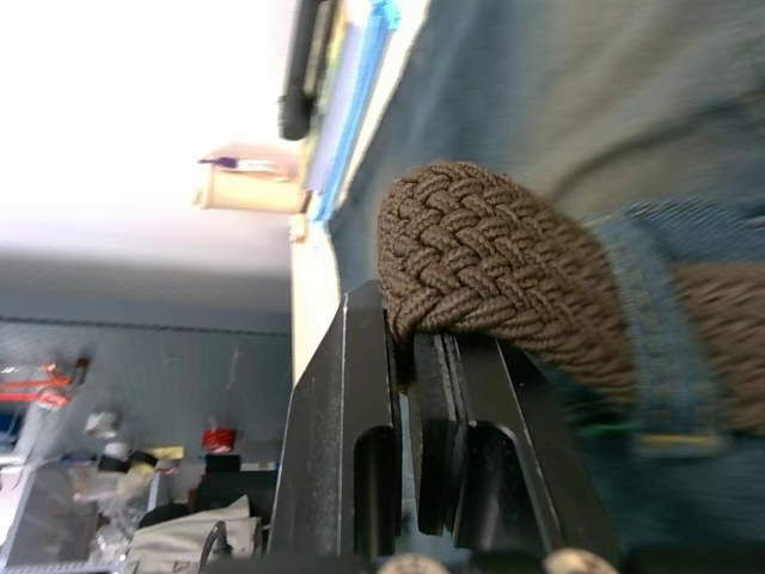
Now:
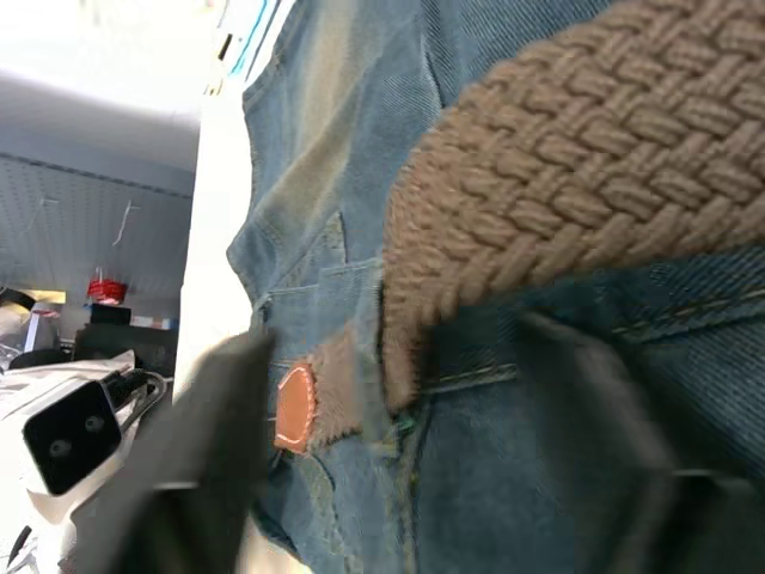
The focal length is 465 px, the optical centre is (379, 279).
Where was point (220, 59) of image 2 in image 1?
[303, 213]
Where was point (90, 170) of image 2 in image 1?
[204, 326]
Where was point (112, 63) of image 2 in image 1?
[218, 237]
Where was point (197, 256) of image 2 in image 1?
hidden
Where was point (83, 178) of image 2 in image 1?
[198, 334]
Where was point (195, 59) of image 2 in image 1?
[282, 219]
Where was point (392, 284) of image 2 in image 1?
moved
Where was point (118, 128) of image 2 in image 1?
[224, 289]
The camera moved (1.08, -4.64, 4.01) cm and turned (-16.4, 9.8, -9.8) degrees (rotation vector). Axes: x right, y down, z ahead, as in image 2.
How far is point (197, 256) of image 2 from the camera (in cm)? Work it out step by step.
In image 1: hidden, so can't triangulate
Depth ≈ 67.6 cm
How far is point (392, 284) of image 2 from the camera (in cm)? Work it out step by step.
In image 1: it moved, so can't triangulate
Depth ≈ 10.2 cm
